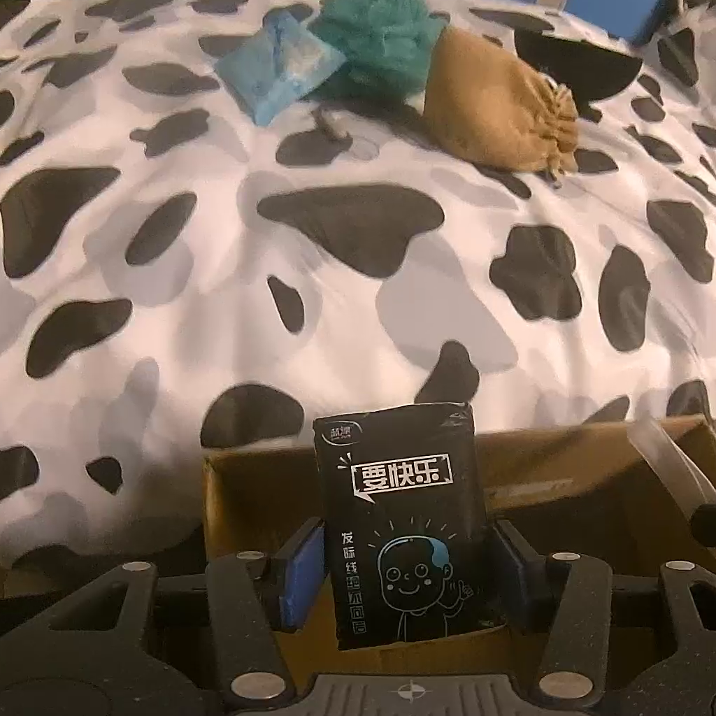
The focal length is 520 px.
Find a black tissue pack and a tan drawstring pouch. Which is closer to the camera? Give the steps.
Black tissue pack: pixel (405, 526), depth: about 14.0 cm
Tan drawstring pouch: pixel (496, 104), depth: about 31.6 cm
Comparison: 14.0 < 31.6
Answer: black tissue pack
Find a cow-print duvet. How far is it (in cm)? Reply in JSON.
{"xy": [344, 282], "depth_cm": 26.5}
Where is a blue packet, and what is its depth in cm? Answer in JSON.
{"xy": [278, 68], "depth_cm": 31.1}
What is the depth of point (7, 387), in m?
0.20
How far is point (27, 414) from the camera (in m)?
0.20
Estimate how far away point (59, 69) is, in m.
0.29
